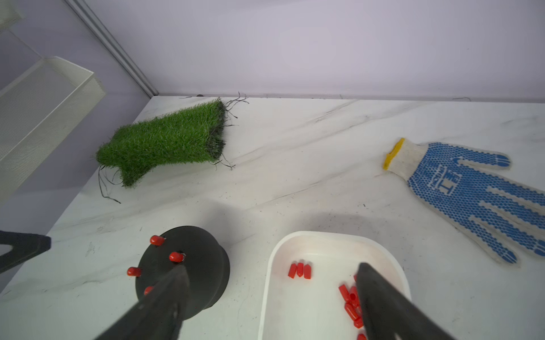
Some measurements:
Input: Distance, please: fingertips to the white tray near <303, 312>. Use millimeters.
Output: 236
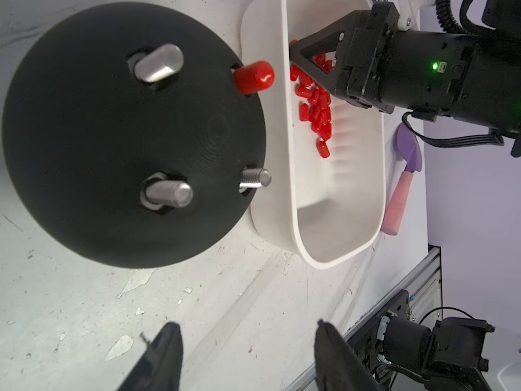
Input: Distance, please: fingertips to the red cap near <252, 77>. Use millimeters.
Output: 90
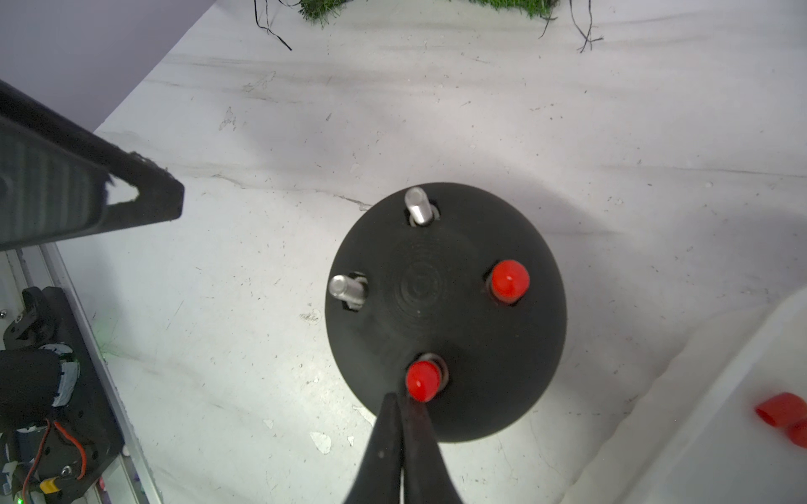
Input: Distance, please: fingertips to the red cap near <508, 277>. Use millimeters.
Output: 54
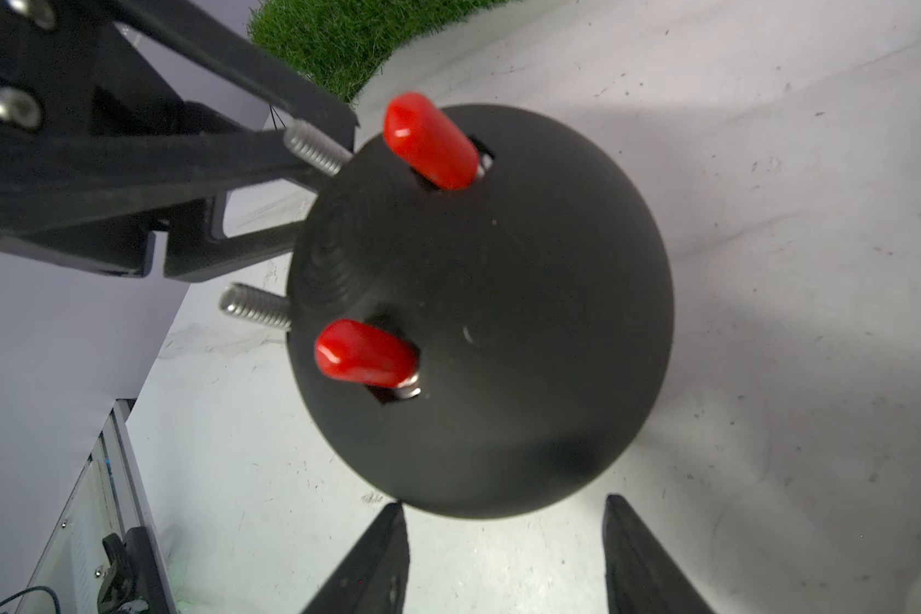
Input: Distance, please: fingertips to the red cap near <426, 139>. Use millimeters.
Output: 86
